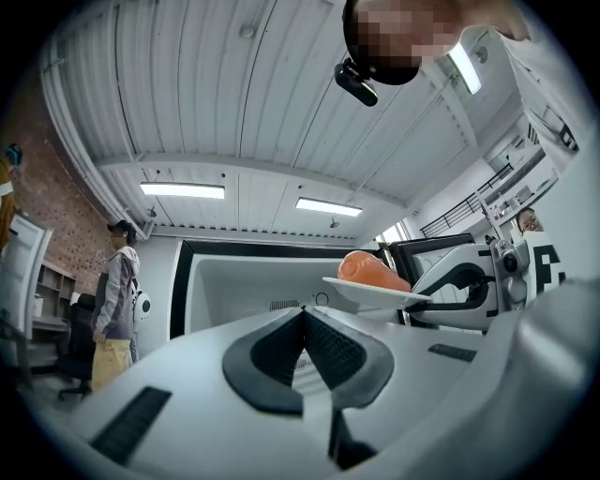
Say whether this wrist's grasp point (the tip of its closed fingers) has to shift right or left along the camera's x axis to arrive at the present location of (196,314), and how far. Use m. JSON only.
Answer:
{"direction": "left", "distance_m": 0.152}

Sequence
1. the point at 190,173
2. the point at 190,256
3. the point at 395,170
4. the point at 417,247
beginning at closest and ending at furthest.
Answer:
1. the point at 190,256
2. the point at 417,247
3. the point at 190,173
4. the point at 395,170

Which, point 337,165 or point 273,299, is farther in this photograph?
point 337,165

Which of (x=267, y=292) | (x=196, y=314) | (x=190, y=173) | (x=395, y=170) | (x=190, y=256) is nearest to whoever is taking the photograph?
(x=196, y=314)

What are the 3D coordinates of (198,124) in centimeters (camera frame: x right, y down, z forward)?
(-113.5, -126.7, 109.1)

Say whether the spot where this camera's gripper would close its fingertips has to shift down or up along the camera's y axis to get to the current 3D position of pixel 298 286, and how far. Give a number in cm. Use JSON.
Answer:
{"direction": "down", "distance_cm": 8.2}

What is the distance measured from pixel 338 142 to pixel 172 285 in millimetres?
2047

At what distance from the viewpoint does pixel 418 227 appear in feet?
21.95

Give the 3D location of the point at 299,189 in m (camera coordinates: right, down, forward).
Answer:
(-0.033, -0.822, 2.282)

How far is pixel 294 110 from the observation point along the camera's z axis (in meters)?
1.19

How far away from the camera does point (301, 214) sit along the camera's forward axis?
2.93m

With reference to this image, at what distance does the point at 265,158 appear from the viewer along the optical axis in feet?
5.53

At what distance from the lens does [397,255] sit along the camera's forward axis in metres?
0.28

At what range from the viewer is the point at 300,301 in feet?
1.32

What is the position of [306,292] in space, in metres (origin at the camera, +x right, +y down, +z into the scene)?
(0.014, 0.164, 0.413)

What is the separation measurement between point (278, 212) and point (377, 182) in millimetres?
1938

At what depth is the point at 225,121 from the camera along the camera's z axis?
3.800ft

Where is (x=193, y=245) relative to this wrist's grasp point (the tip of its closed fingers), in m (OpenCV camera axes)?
(-0.175, -0.044, 0.079)

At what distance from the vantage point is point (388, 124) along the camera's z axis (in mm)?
1332

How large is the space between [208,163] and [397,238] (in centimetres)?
758.8

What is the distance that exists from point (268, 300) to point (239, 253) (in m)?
0.21

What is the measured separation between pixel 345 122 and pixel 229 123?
131.4cm

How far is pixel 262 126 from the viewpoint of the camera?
4.255ft

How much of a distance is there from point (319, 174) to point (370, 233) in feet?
9.34

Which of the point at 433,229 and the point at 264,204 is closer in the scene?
the point at 264,204

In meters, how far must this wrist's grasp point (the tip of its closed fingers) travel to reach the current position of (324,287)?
0.34
